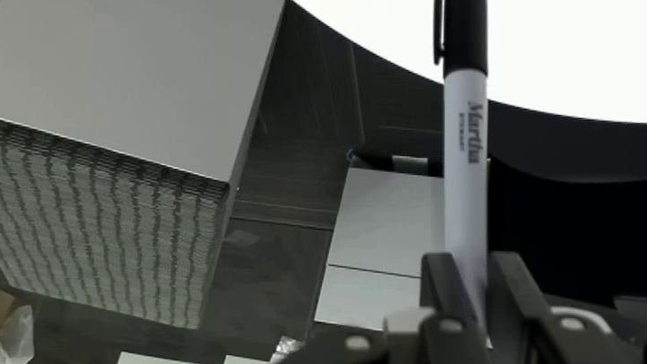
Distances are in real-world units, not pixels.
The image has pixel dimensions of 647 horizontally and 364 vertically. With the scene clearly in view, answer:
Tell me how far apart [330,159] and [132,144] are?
0.862 m

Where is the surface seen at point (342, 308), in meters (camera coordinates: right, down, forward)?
(0.047, 0.306, 1.578)

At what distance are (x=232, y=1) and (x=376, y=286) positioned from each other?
73.7 cm

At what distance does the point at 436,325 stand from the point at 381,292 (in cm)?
148.2

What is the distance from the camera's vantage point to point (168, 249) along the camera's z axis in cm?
122.7

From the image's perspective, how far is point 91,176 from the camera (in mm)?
1041

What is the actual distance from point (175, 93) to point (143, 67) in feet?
0.235

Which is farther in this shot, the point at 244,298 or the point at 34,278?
the point at 244,298

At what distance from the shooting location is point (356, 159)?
1.835 metres

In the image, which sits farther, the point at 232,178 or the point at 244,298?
the point at 244,298

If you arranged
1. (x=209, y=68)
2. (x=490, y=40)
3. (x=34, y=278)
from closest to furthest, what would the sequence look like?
1. (x=490, y=40)
2. (x=209, y=68)
3. (x=34, y=278)

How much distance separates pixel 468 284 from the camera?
16.1 centimetres

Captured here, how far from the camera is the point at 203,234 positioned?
115.2cm

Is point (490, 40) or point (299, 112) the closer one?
point (490, 40)

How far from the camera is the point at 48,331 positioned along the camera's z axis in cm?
287.3

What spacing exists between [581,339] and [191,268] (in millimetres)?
1212

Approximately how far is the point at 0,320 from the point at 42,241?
0.970 m

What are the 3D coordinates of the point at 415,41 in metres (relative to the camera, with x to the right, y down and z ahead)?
(0.063, -0.095, 0.457)

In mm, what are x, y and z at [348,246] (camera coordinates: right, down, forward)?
(63, 164, 1663)

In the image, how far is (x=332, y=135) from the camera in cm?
176.8

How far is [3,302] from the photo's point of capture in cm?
210.0

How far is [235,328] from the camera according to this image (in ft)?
9.682

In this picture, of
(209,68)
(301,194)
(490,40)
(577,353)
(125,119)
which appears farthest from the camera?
(301,194)
